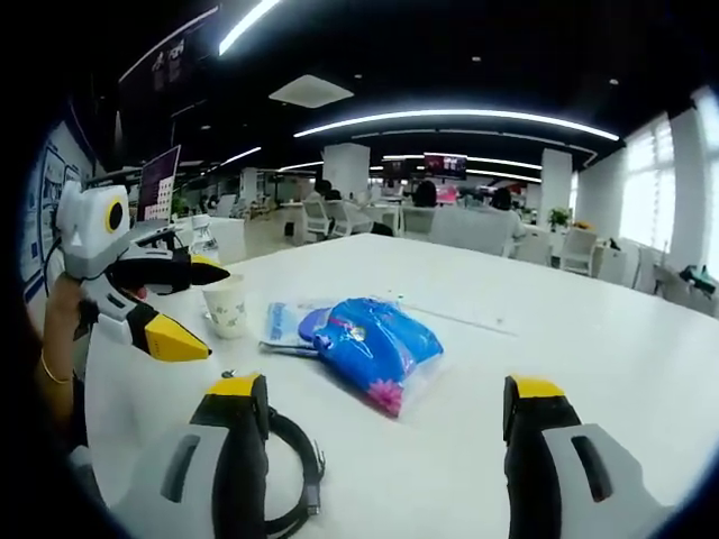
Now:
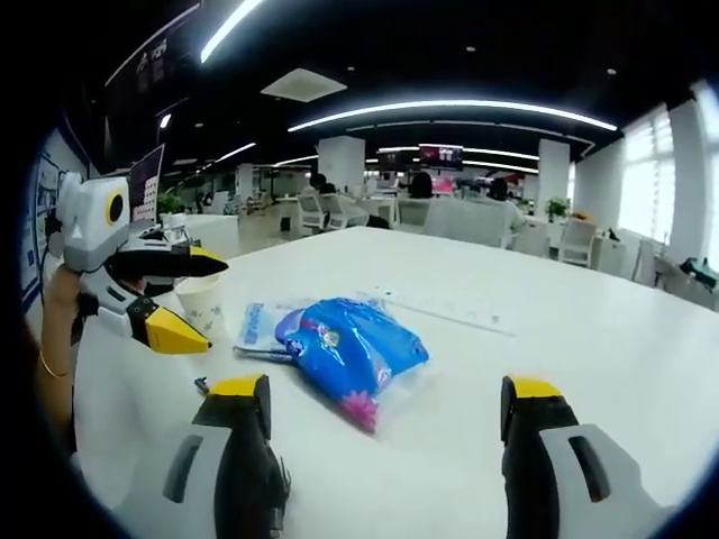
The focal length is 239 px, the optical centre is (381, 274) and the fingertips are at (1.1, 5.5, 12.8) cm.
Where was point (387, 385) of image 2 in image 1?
[410, 373]
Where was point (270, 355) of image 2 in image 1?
[295, 350]
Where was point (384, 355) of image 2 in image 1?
[408, 346]
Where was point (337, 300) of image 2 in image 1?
[362, 299]
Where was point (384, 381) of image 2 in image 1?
[410, 368]
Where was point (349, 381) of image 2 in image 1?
[376, 370]
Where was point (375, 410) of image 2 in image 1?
[400, 395]
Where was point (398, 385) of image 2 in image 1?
[418, 375]
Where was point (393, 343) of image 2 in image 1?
[415, 336]
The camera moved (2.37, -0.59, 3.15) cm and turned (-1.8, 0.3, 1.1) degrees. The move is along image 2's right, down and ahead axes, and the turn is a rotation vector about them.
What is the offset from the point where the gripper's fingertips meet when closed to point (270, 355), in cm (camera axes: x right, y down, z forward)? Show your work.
Same point in image 1: (295, 350)
Lens distortion: too large to triangulate
Depth by eye ~ 25.3 cm
Right of the camera ~ -13.4 cm
Down from the camera ~ 9.7 cm
Offset = (right, down, depth) - fingertips = (-13.4, 9.7, 25.3) - (1.1, 5.5, 12.8) = (-14.5, 4.2, 12.5) cm
Between the fingers? no
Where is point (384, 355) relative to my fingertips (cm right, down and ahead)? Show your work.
Same point in image 1: (408, 346)
Lens distortion: small
With the camera's turn undone = (408, 346) rotated by (1.8, -0.3, -1.1) degrees = (408, 337)
Disparity in x = 408 - 384 = 24 px
Pixels from centre = 408 - 381 = 27 px
Depth = (focal length * move right - pixels from centre * move ahead) / disparity = (239 * 2.37 - 27 * 3.15) / 24 = (566.43 - 85.05) / 24 = 481.38 / 24 = 20.1 cm
Right of the camera ~ 0.3 cm
Down from the camera ~ 7.1 cm
Offset = (right, down, depth) - fingertips = (0.3, 7.1, 20.1) - (1.1, 5.5, 12.8) = (-0.8, 1.6, 7.3) cm
Between the fingers? no
